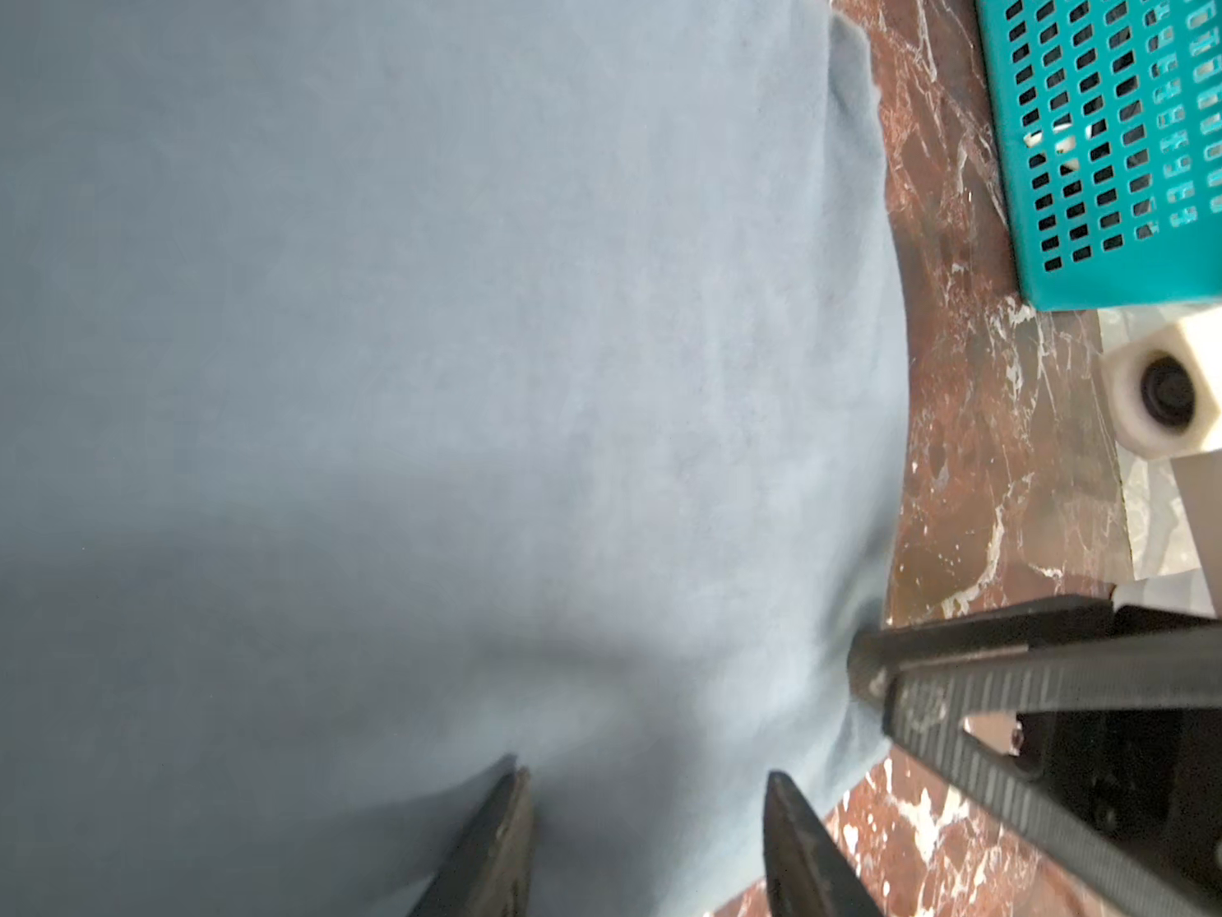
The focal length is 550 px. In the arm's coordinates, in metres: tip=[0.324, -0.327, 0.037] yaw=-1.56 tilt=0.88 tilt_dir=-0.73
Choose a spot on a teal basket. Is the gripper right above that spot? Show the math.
Teal basket: at (1137, 90)
Going straight down, the gripper lands at: (606, 794)
Error right in the picture ≈ 0.263 m
Error up in the picture ≈ 0.247 m
Picture right, in the arm's axes = (cos(yaw), sin(yaw)) = (cos(-1.56), sin(-1.56)) = (0.011, -1.000)
Picture up, in the arm's axes = (-sin(yaw), cos(yaw)) = (1.000, 0.011)
Move = error right × picture right + error up × picture up = 0.263 × (0.011, -1.000) + 0.247 × (1.000, 0.011) = (0.250, -0.260) m
Target = tip + move = (0.324, -0.327) + (0.250, -0.260) = (0.574, -0.587) m
Distance to move = √(0.250² + (-0.260)²) = 0.361 m
Lined up (within 0.02 m)? 0.361 ≥ 0.02, so no
